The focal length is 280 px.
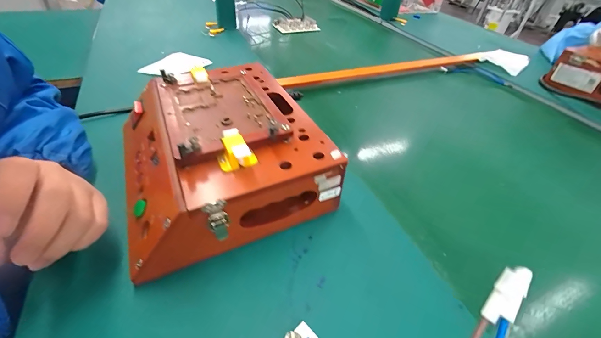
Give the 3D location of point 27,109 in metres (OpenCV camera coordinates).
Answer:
(-0.302, -0.066, 0.308)

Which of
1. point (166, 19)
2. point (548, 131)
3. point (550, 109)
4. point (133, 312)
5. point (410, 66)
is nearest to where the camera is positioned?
point (133, 312)

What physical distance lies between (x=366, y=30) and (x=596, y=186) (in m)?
0.776

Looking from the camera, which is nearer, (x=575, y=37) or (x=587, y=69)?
(x=587, y=69)

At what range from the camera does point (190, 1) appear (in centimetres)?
156.4

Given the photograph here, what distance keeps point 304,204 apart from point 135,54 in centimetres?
163.1

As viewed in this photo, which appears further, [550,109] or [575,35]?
[575,35]

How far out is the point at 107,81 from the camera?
1415mm

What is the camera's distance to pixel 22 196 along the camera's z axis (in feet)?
0.603

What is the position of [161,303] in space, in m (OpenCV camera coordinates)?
(-0.120, 0.116, 0.241)

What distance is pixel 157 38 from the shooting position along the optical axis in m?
1.532

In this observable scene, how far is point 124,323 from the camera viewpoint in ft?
0.752

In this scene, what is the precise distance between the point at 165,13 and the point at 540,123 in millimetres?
1758

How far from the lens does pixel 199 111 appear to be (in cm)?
30.6

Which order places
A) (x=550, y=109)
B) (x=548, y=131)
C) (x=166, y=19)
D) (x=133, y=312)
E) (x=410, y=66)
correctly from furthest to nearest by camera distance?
(x=166, y=19) > (x=410, y=66) > (x=550, y=109) > (x=548, y=131) > (x=133, y=312)

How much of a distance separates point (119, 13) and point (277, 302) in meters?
1.781

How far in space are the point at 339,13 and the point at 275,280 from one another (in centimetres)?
106.3

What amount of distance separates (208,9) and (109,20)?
505 mm

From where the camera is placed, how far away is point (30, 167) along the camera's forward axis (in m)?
0.191

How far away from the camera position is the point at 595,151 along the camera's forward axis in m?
0.449

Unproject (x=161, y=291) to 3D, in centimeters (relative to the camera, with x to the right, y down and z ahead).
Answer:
(-12.3, 10.8, 24.7)

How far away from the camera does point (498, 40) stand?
0.813m

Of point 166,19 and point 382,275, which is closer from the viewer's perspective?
point 382,275
